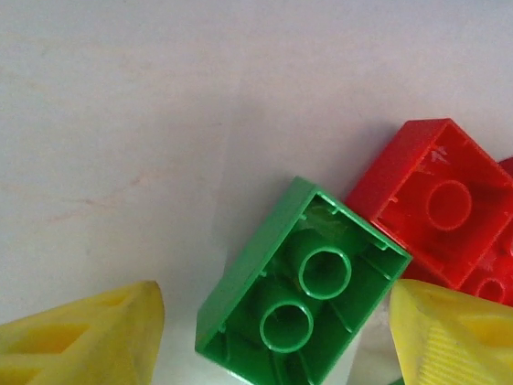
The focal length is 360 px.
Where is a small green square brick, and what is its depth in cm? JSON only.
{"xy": [299, 293], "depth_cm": 9.3}
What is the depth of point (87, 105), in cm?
9.4
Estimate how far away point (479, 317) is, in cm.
7.0
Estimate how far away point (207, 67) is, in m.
0.099
